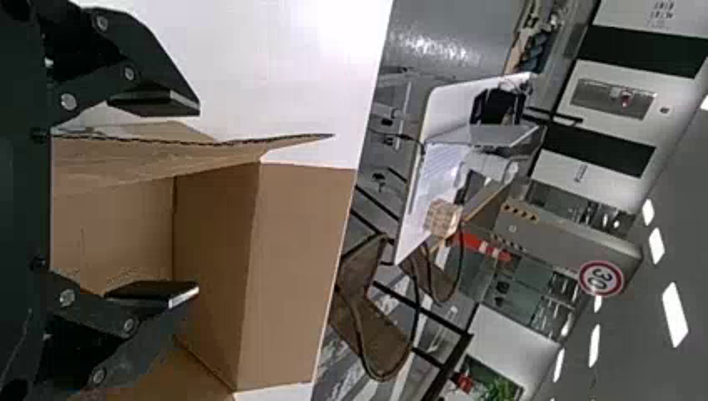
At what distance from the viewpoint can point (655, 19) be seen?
7443 millimetres

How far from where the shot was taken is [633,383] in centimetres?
451.5

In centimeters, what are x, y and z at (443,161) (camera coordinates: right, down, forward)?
(29.5, -12.6, 120.0)

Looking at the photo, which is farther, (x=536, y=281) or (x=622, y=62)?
(x=536, y=281)

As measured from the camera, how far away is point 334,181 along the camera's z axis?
26.4 centimetres

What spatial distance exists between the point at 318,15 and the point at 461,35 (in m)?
2.796

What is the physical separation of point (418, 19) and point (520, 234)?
638.7 cm

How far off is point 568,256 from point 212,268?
8083 mm

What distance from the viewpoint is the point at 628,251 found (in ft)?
21.459

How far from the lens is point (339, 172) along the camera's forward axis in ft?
0.862

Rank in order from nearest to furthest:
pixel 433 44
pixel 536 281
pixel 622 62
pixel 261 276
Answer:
pixel 261 276 → pixel 433 44 → pixel 622 62 → pixel 536 281

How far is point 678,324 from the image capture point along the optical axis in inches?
160.77

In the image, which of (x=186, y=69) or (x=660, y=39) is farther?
(x=660, y=39)

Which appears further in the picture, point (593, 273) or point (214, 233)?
point (593, 273)

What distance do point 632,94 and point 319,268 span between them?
10027mm

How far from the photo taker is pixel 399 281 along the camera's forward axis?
3.710 meters

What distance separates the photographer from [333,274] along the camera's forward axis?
30.2cm

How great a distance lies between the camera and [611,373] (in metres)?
5.334

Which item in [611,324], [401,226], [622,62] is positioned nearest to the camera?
[401,226]

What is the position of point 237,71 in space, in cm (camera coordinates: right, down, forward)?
(-10.8, -11.9, 33.5)

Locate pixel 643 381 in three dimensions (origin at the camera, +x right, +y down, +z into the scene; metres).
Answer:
(3.460, 2.189, 4.286)

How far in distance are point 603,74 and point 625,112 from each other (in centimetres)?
99.3

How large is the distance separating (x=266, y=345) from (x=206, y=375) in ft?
0.209
